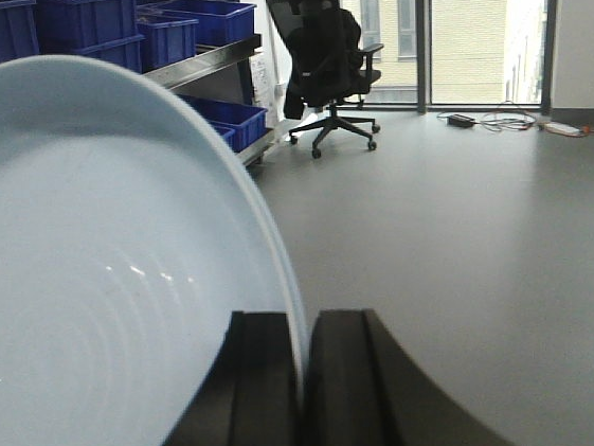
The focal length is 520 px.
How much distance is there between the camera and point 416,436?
7.3cm

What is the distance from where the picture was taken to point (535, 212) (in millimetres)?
2213

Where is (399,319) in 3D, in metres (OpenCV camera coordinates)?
(0.343, 0.321, 1.758)

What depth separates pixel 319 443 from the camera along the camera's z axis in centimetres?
8.1

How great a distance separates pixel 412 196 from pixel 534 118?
1.213 meters

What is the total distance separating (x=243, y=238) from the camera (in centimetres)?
14.4

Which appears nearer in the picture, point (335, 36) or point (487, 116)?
point (335, 36)

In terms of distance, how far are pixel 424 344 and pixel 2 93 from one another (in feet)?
5.259

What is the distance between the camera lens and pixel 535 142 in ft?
9.548

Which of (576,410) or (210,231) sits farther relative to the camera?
(576,410)

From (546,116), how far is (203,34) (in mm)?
2113

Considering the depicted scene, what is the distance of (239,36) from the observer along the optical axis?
2.563 meters

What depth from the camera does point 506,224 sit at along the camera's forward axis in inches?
86.01

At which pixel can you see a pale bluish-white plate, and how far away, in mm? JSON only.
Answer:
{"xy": [100, 287], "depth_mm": 164}

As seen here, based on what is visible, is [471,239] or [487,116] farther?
[487,116]

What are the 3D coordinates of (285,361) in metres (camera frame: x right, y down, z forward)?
(-0.002, 0.025, 0.096)

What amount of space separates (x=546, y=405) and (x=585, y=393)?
0.106 meters

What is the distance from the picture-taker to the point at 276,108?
325.0cm
